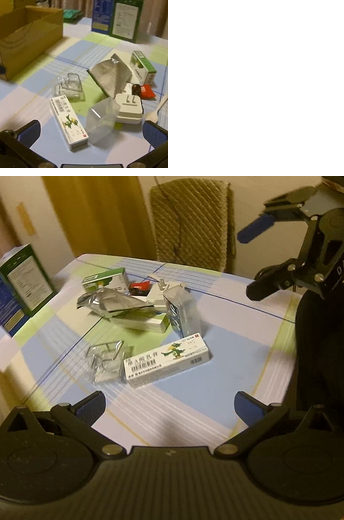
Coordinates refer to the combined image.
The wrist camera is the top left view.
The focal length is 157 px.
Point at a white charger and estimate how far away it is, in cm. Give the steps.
Pixel: (128, 109)
Endpoints: (127, 94), (130, 123)
Apparent size = √((130 - 127)² + (123 - 94)²) = 29 px
Actual size ≈ 6.2 cm
Distance from the camera = focal length × actual size / apparent size = 157 × 6.2 / 29 = 33.6 cm
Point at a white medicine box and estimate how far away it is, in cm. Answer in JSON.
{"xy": [69, 121], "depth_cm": 31.2}
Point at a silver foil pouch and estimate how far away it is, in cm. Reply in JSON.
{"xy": [111, 73], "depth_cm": 36.2}
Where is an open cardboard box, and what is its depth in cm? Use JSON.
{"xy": [19, 38], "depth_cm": 40.2}
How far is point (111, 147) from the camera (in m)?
0.298
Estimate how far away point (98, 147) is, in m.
0.296
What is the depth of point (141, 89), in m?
0.406
